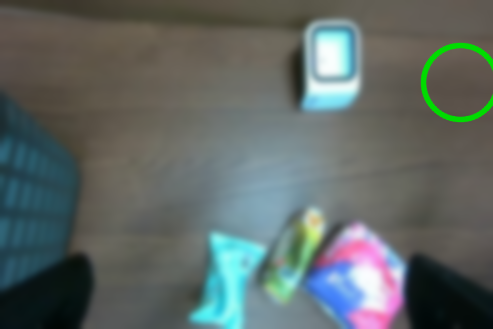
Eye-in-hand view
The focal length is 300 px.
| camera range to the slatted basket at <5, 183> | 262 mm |
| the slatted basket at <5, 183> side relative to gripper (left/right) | Left |
